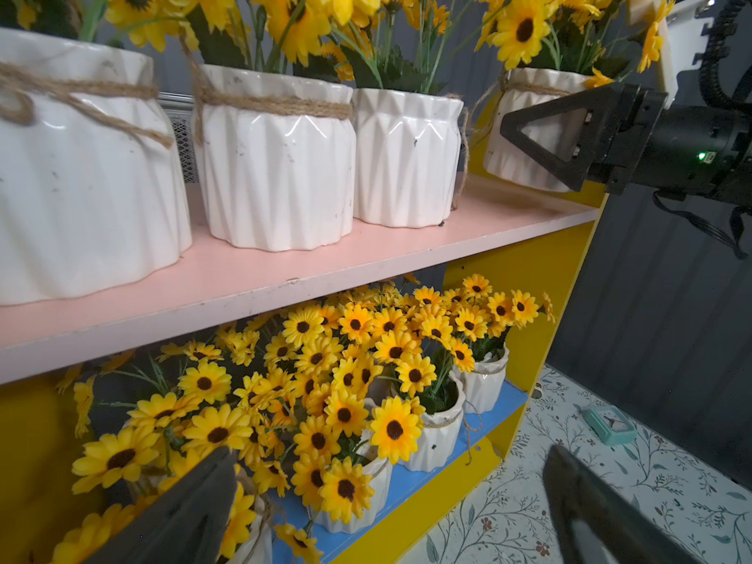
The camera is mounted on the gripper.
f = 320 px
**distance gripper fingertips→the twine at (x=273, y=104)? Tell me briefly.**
About 5.7 in.

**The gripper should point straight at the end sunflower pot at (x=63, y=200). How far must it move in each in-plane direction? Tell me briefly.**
Adjust 4.3 in to the left and 2.5 in up.

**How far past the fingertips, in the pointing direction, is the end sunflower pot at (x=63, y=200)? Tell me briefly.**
The end sunflower pot at (x=63, y=200) is 1.7 in ahead.

